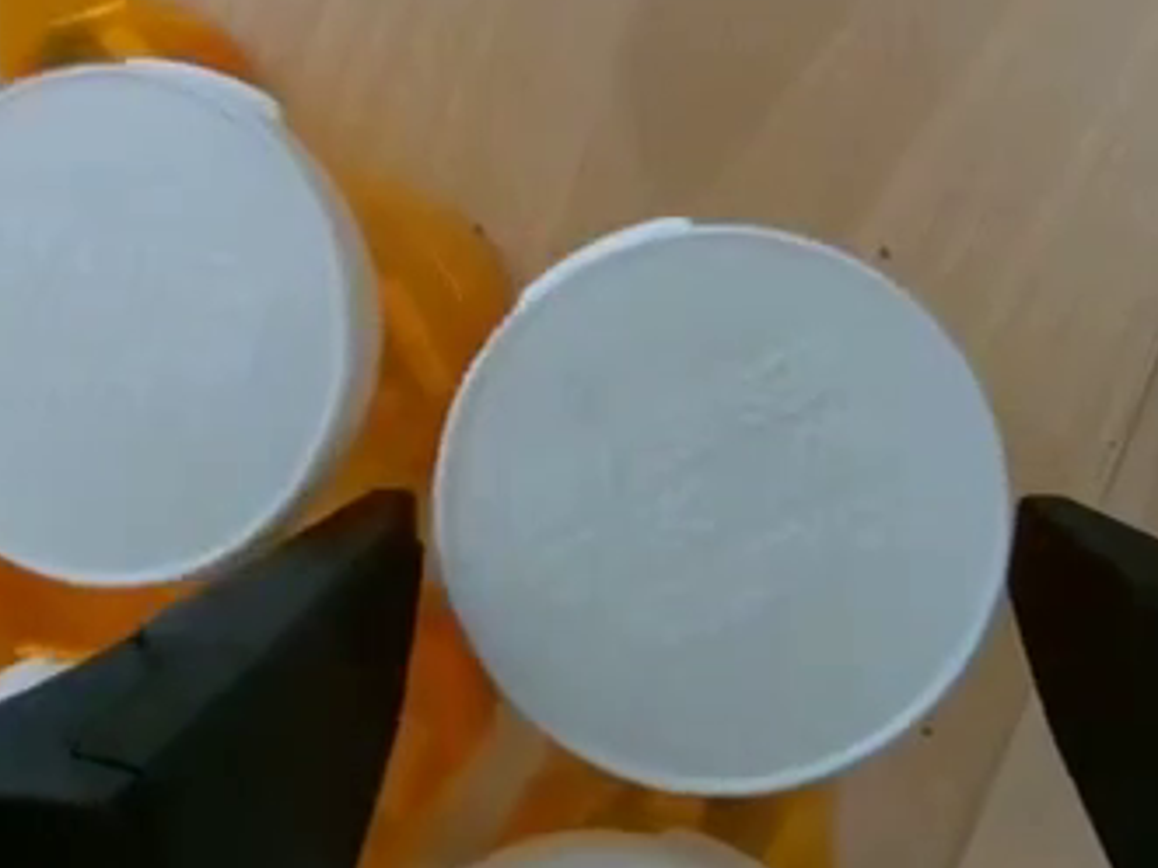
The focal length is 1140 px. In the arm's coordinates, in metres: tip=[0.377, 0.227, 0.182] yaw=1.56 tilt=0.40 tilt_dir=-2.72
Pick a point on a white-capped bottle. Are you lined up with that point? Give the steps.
White-capped bottle: pixel (718, 554)
Going straight down, the gripper lands at: (741, 549)
Error right in the picture ≈ -0.001 m
Error up in the picture ≈ 0.002 m
Picture right, in the arm's axes = (cos(yaw), sin(yaw)) = (cos(1.56), sin(1.56)) = (0.011, 1.000)
Picture up, in the arm's axes = (-sin(yaw), cos(yaw)) = (-1.000, 0.011)
Move = error right × picture right + error up × picture up = -0.001 × (0.011, 1.000) + 0.002 × (-1.000, 0.011) = (-0.002, -0.001) m
Goal = tip + move = (0.377, 0.227) + (-0.002, -0.001) = (0.375, 0.226) m
Length of the move = √((-0.002)² + (-0.001)²) = 0.002 m
Lined up (within 0.02 m)? 0.002 < 0.02, so yes
